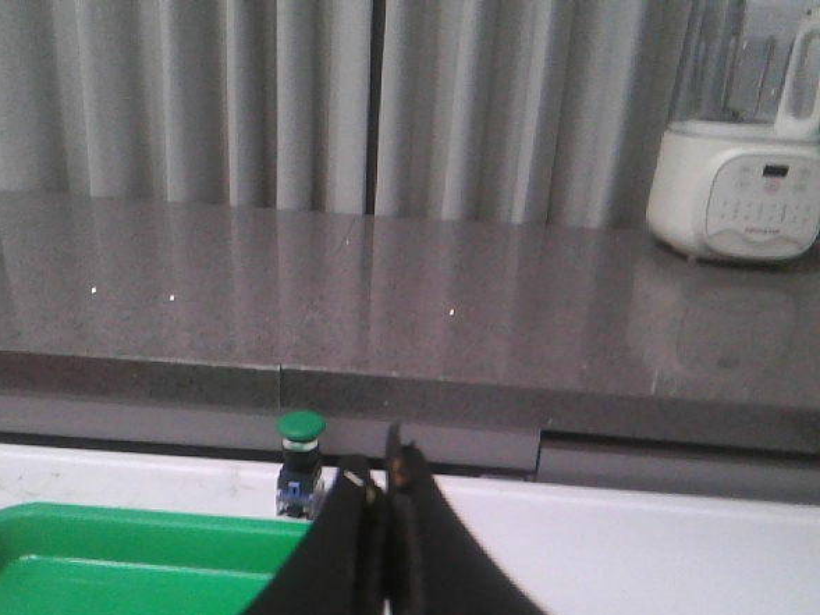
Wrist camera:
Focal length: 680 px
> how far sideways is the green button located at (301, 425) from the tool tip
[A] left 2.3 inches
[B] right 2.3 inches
A
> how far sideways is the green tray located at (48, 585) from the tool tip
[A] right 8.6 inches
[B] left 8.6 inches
B
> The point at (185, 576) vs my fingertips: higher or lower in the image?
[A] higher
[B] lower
B
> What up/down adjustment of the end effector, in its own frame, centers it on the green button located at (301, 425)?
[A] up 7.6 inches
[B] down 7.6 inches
B
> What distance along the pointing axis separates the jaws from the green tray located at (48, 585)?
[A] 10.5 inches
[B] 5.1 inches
A
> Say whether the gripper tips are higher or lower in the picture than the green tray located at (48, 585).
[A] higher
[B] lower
A
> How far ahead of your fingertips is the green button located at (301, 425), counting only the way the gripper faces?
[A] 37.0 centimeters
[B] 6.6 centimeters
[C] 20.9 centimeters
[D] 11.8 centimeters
A
